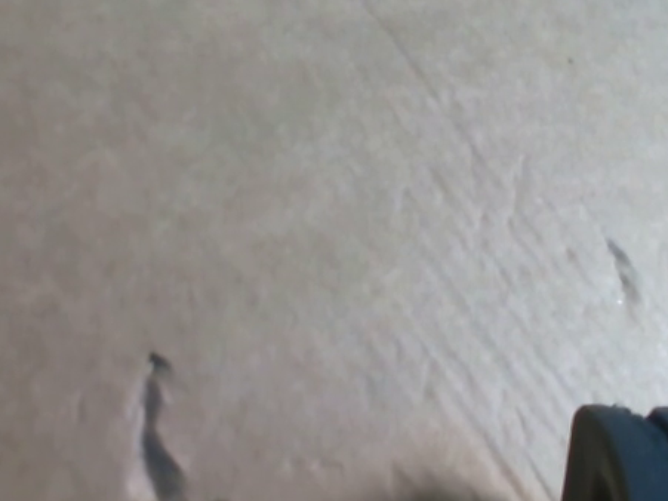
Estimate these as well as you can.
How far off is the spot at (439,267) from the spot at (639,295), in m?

roughly 0.05 metres

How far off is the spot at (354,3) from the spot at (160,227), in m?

roughly 0.07 metres

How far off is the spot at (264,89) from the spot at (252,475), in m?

roughly 0.07 metres

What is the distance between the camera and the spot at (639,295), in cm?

It's about 18 centimetres away.

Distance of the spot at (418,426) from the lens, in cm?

Around 14 centimetres.

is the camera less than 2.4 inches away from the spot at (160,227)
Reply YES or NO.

NO

